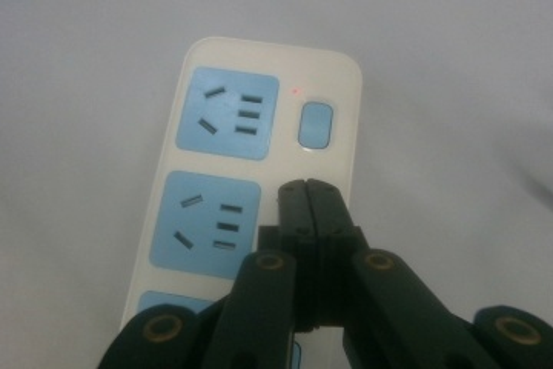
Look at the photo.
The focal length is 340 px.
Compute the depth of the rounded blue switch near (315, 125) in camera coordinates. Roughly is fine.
Roughly 0.13 meters from the viewpoint.

